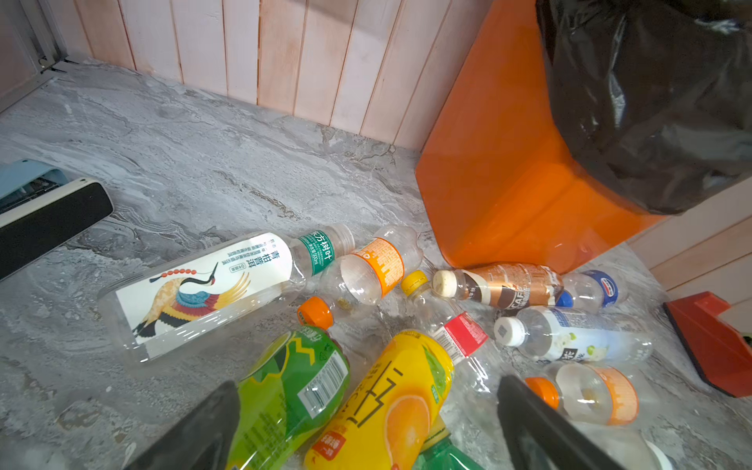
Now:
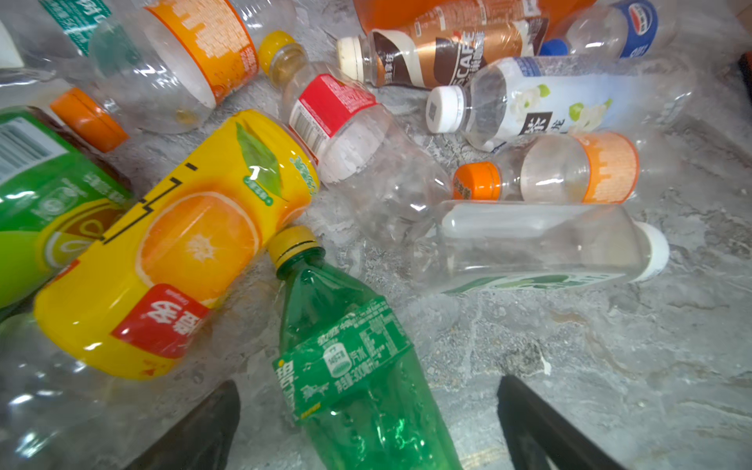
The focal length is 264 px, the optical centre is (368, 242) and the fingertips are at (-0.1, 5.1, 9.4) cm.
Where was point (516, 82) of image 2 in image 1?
[557, 328]
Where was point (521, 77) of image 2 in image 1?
[559, 326]
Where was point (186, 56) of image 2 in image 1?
[377, 285]
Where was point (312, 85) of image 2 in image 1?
[453, 320]
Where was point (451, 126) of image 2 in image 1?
[515, 344]
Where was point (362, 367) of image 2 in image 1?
out of view
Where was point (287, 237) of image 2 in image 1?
[436, 425]
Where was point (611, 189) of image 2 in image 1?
[625, 413]
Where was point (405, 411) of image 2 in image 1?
out of view
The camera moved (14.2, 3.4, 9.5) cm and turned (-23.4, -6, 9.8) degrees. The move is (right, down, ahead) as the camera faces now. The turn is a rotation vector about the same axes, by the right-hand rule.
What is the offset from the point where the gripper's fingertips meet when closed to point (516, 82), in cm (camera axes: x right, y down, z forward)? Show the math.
Match in image 1: (557, 328)
Lens distortion: small, but non-square pixels can throw off triangulation
Estimated depth ≈ 17.9 cm
Right of the camera ≈ 10.1 cm
Down from the camera ≈ -10.2 cm
From the fingertips = (right, down, depth) - fingertips = (10.1, -10.2, 17.9) - (-0.1, 5.1, 9.4) = (10.2, -15.3, 8.5) cm
Would the fingertips close on that exact spot? no
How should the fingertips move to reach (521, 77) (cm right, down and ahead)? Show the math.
Match in image 1: (559, 326)
Lens distortion: small, but non-square pixels can throw off triangulation
Estimated depth ≈ 17.9 cm
Right of the camera ≈ 10.4 cm
Down from the camera ≈ -10.5 cm
From the fingertips = (right, down, depth) - fingertips = (10.4, -10.5, 17.9) - (-0.1, 5.1, 9.4) = (10.5, -15.6, 8.5) cm
Would the fingertips close on that exact spot? no
